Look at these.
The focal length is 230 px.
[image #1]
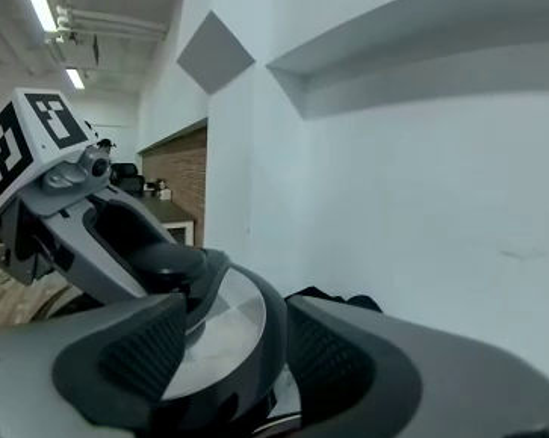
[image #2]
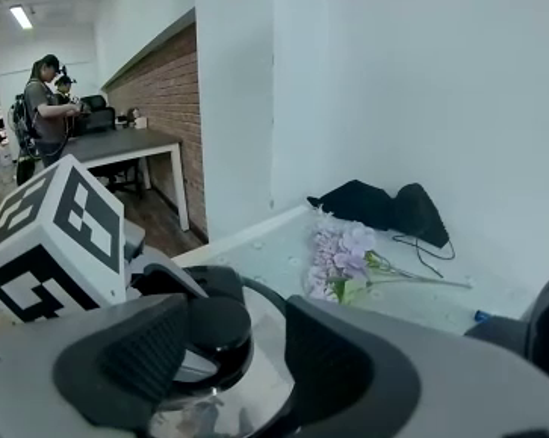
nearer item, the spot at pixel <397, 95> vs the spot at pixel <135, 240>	The spot at pixel <135, 240>
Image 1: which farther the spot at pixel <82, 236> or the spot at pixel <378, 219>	The spot at pixel <378, 219>
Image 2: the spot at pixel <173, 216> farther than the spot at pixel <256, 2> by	1.55 m
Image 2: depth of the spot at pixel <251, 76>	0.51 m
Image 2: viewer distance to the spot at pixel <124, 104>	2.38 m
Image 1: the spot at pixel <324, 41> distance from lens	0.44 m
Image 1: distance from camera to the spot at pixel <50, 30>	1.33 m
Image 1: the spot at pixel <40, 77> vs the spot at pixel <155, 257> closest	The spot at pixel <155, 257>
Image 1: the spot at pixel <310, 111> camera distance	0.68 m
